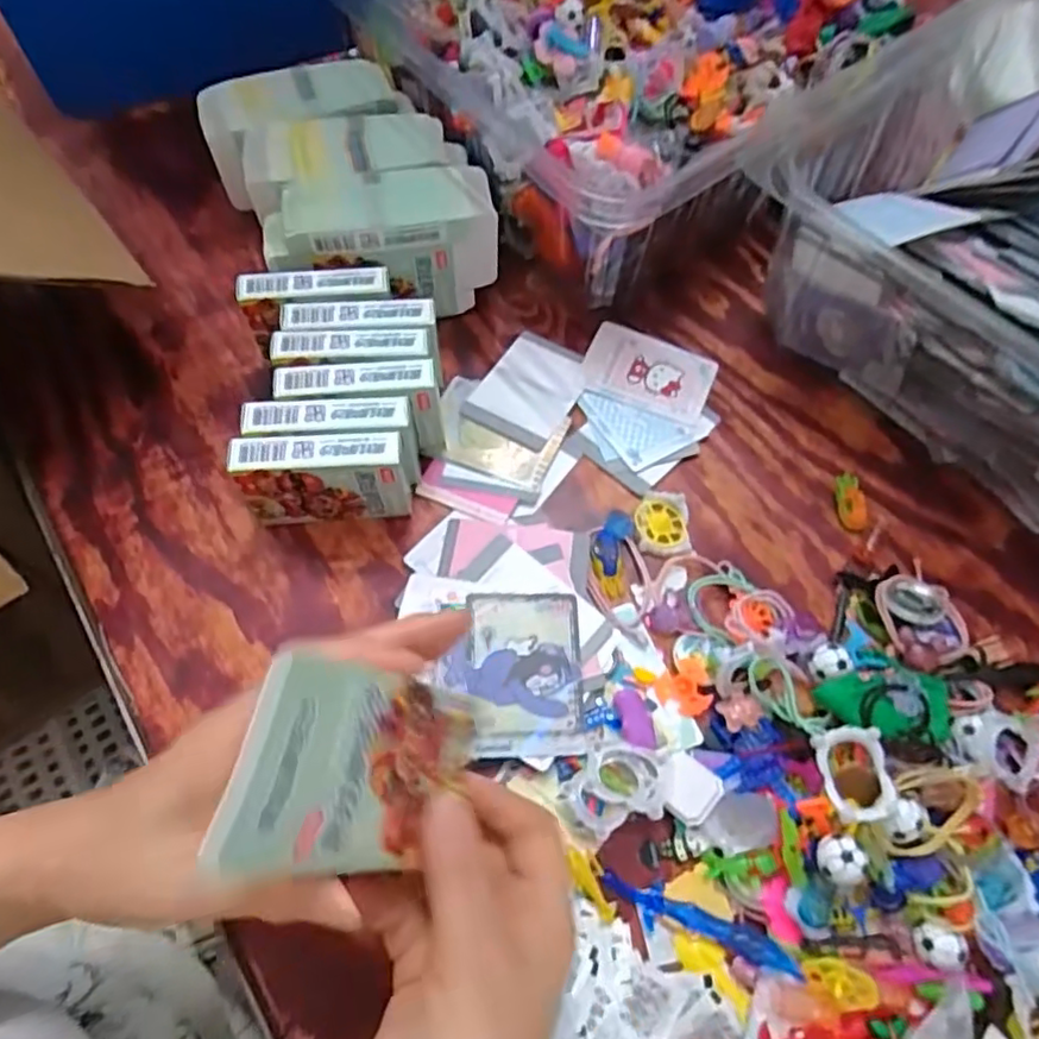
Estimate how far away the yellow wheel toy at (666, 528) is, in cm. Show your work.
Endpoints: (663, 492), (663, 556)
Real span ≈ 4.0 cm
Span in pixels = 556 - 492 = 64 px
Focal length ≈ 710 px
Depth = focal length * real span / span in pixels = 710 * 4.0 / 64 = 44.4 cm
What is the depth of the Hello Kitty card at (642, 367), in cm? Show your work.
Endpoints: (586, 351), (709, 394)
Real span ≈ 9.1 cm
Span in pixels = sqrt((709 - 586)^2 + (394 - 351)^2) = 130 px
Depth = focal length * real span / span in pixels = 710 * 9.1 / 130 = 49.7 cm
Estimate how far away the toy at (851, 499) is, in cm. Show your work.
Endpoints: (846, 472), (854, 533)
Real span ≈ 3.9 cm
Span in pixels = sqrt((854 - 846)^2 + (533 - 472)^2) = 62 px
Depth = focal length * real span / span in pixels = 710 * 3.9 / 62 = 44.7 cm
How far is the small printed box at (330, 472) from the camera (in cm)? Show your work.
Endpoints: (233, 480), (406, 475)
Real span ≈ 10.1 cm
Span in pixels = sqrt((406 - 233)^2 + (480 - 475)^2) = 173 px
Depth = focal length * real span / span in pixels = 710 * 10.1 / 173 = 41.5 cm
